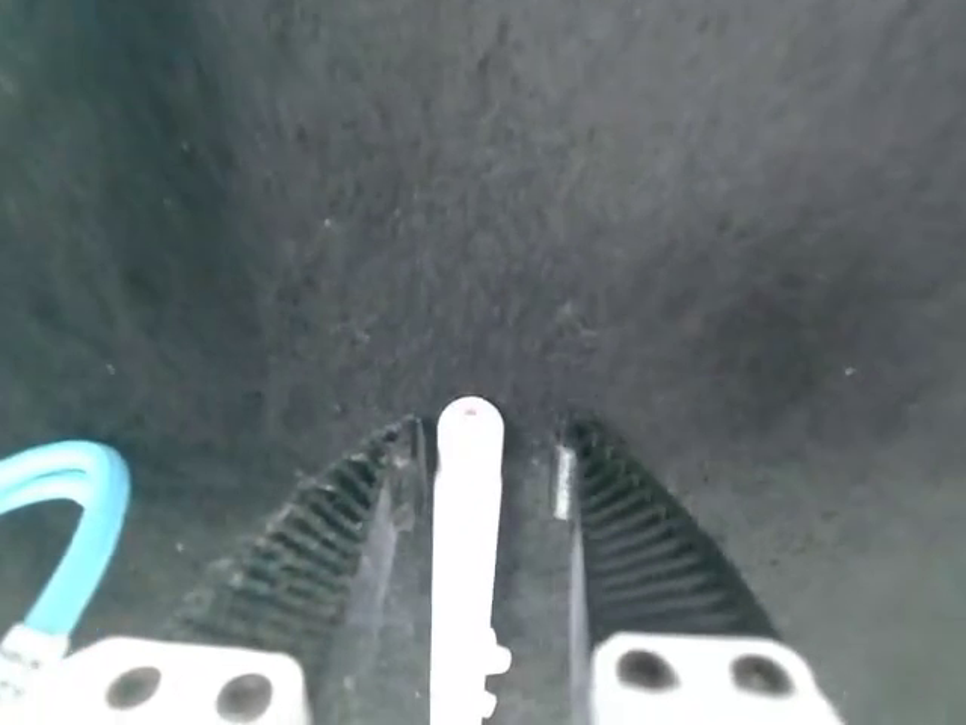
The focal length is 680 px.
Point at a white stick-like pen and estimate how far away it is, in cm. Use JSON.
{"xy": [464, 544], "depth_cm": 13.1}
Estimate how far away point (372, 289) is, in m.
0.116
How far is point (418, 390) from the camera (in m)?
0.125
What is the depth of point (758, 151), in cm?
10.2
